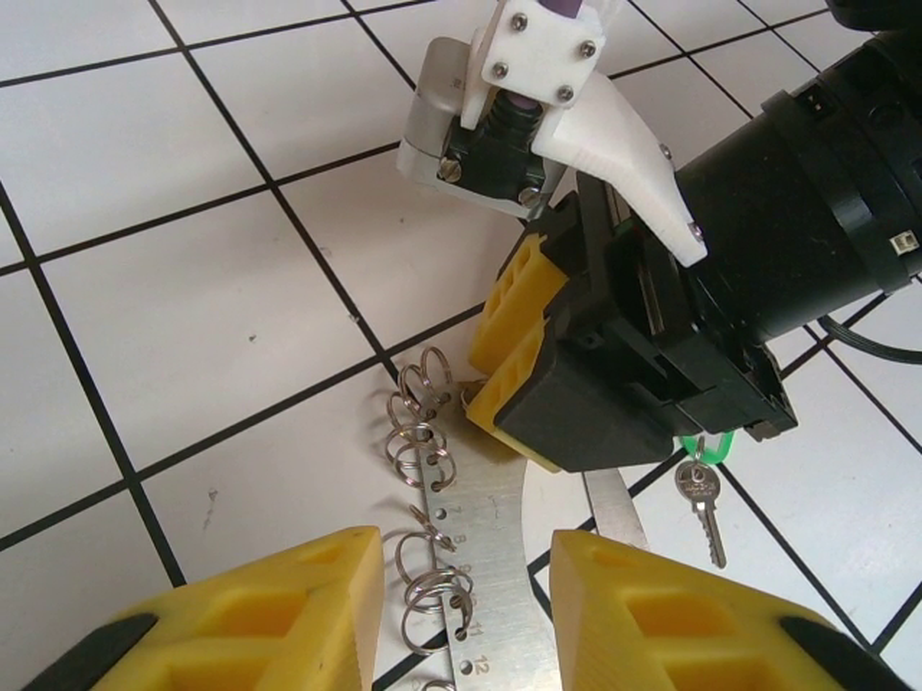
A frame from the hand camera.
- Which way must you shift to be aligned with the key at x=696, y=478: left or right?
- right
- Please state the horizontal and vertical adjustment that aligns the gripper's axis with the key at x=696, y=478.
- 9.7 cm to the right, then 8.2 cm down
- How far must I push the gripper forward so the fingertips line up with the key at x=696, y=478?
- 12.0 cm
